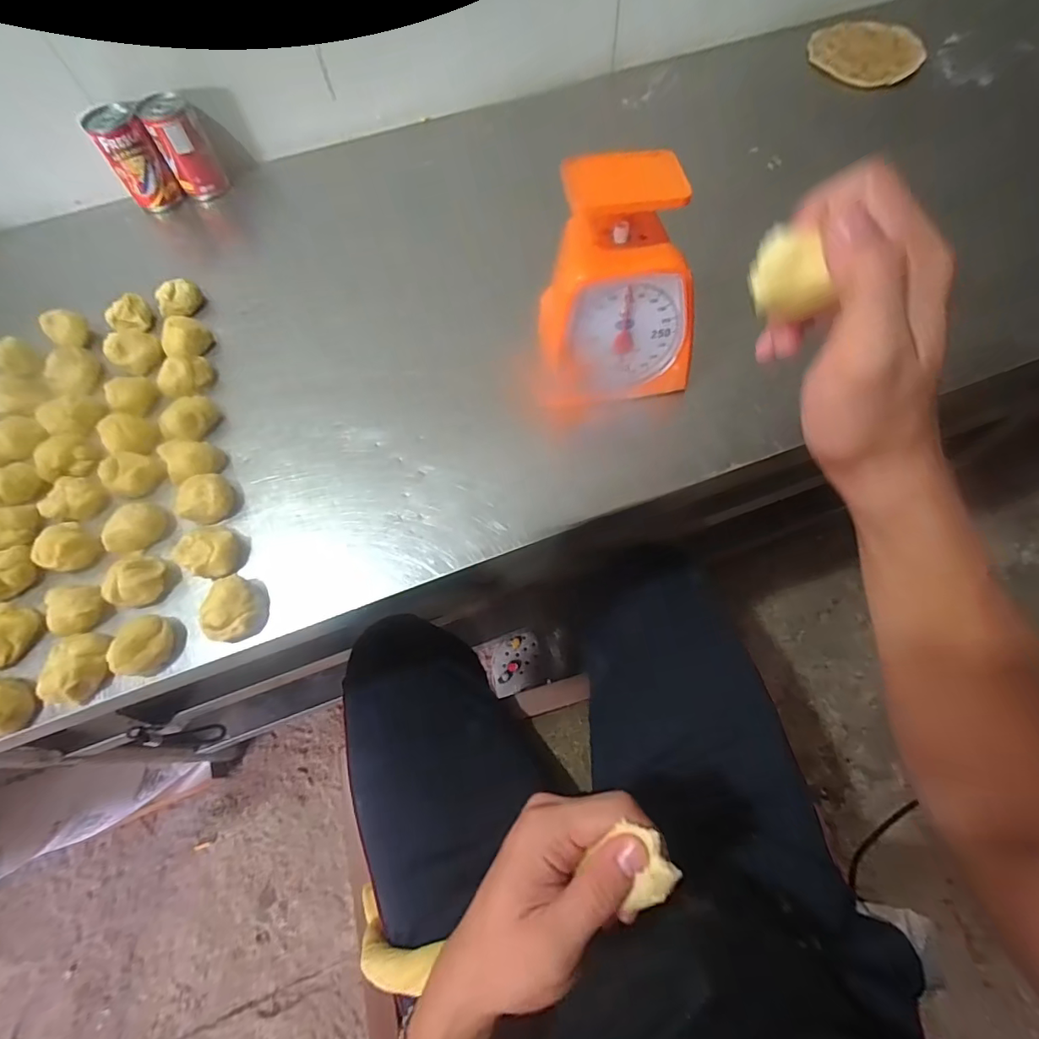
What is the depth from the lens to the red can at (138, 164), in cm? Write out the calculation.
Opposite edges: (101, 105), (163, 212)
True span parallel to the image plane ≈ 13.7 cm
Span in pixels = √((163 − 101)² + (212 − 105)²) = 124 px
Focal length ≈ 500 px
Distance = focal length × true span / span in pixels = 500 × 13.7 / 124 = 55.2 cm
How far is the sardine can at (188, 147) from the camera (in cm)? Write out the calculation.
Opposite edges: (153, 95), (216, 198)
True span parallel to the image plane ≈ 13.6 cm
Span in pixels = √((216 − 153)² + (198 − 95)²) = 121 px
Distance = focal length × true span / span in pixels = 500 × 13.6 / 121 = 56.2 cm
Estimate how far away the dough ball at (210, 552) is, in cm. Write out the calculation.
Opposite edges: (172, 552), (247, 552)
True span parallel to the image plane ≈ 5.8 cm
Span in pixels = 247 − 172 = 75 px
Distance = focal length × true span / span in pixels = 500 × 5.8 / 75 = 38.7 cm
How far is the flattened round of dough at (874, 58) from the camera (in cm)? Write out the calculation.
Opposite edges: (806, 54), (927, 54)
True span parallel to the image plane ≈ 15.2 cm
Span in pixels = 927 − 806 = 121 px
Distance = focal length × true span / span in pixels = 500 × 15.2 / 121 = 62.8 cm
